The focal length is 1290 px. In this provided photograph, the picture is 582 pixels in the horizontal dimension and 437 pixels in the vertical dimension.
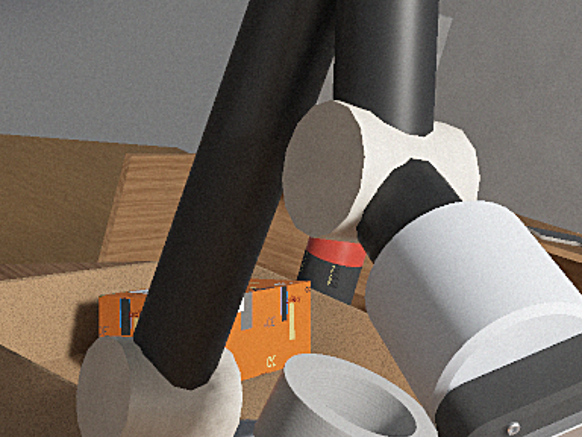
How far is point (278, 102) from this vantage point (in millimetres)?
600

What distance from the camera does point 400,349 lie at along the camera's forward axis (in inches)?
19.16

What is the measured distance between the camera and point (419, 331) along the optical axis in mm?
474

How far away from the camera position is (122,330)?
0.977 metres

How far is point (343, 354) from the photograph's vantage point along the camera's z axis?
1133 mm

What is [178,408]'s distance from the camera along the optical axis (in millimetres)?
648

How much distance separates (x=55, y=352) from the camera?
1.011m

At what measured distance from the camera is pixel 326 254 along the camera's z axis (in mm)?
1177

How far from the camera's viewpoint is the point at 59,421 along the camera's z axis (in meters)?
0.784
